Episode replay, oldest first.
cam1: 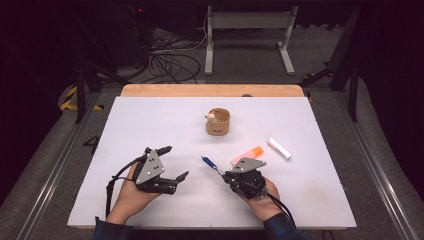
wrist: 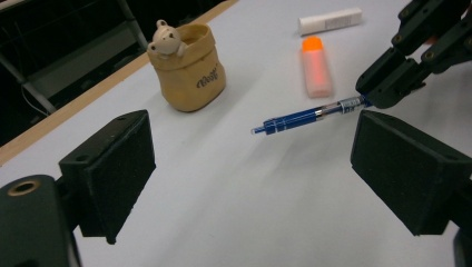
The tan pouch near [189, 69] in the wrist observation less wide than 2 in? No.
